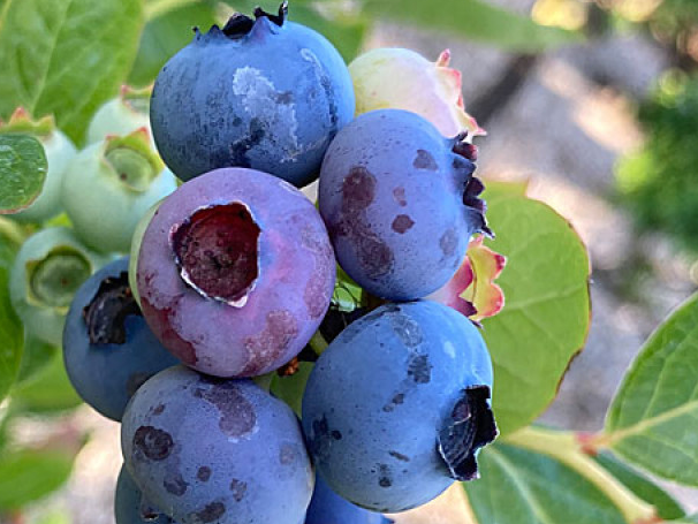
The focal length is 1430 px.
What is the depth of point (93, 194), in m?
0.122
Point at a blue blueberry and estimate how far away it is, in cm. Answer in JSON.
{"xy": [399, 405], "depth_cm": 10.0}
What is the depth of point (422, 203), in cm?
10.2
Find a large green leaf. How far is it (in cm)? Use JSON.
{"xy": [533, 305], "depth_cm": 12.9}
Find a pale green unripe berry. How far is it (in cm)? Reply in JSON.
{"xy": [114, 189], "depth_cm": 12.1}
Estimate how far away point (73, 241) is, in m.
0.126
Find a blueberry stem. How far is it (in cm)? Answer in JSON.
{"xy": [588, 470], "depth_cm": 13.8}
